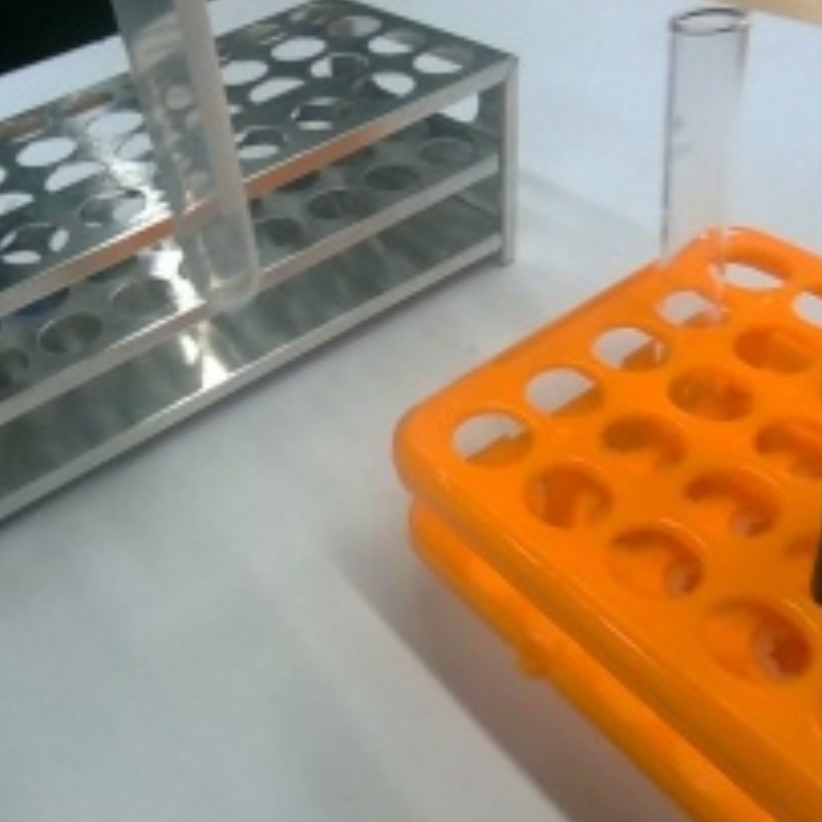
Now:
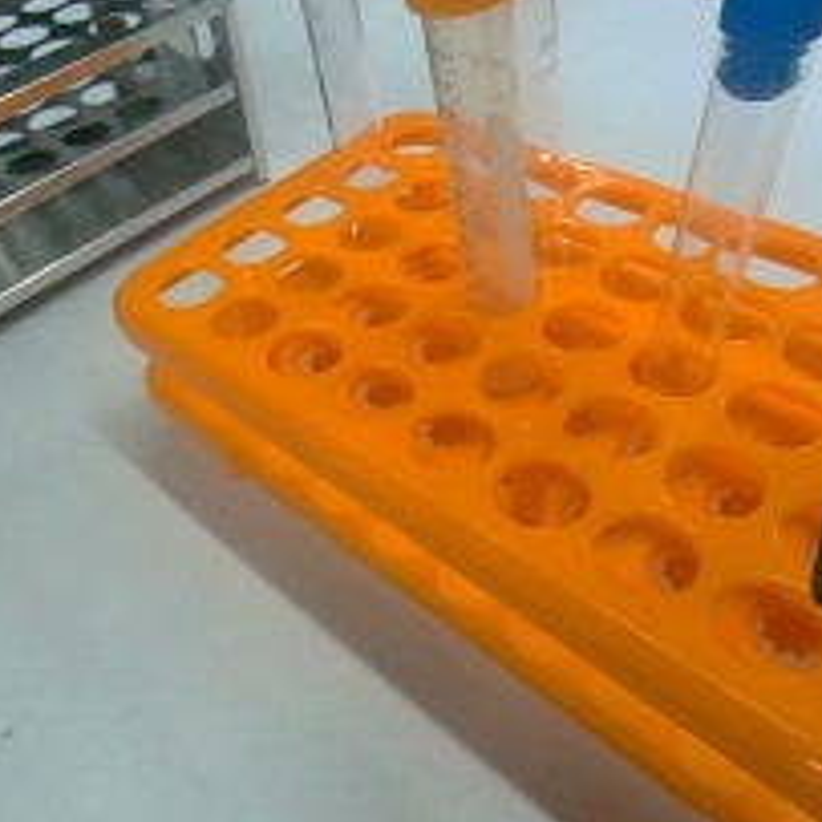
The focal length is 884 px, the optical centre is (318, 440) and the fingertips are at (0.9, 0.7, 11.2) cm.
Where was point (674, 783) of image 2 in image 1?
out of view
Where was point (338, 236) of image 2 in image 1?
[651, 379]
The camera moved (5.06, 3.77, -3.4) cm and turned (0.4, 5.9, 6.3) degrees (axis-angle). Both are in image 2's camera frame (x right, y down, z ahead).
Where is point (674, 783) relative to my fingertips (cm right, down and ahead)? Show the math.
Match in image 1: out of view, so can't triangulate
Depth by eye ≈ 15.3 cm
Right of the camera = (x − centre x) × depth ÷ focal length = (674 − 318) × 15.3 ÷ 884 = 6.2 cm
Down from the camera = (y − centre y) × depth ÷ focal length = (783 − 440) × 15.3 ÷ 884 = 5.9 cm
From the fingertips = (right, down, depth) − fingertips = (6.2, 5.9, 15.3) − (0.9, 0.7, 11.2) = (5.3, 5.2, 4.1) cm
If I closed now, would that point be between the fingertips? no
